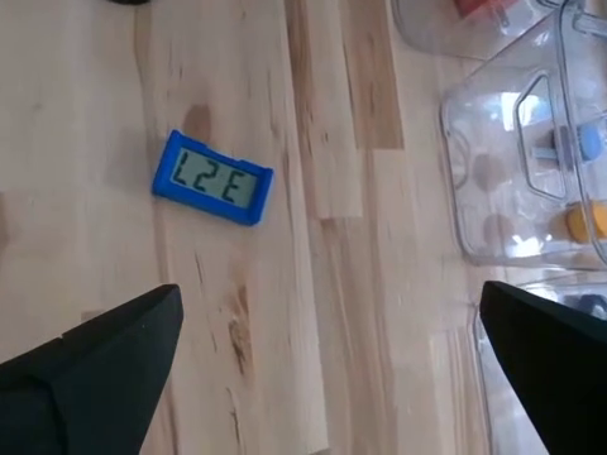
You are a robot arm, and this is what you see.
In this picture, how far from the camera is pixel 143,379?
8.4cm
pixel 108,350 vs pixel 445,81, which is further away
Pixel 445,81
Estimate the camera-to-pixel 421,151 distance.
31.7cm
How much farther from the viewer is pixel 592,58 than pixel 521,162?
7.3cm
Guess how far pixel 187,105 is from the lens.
24.4cm
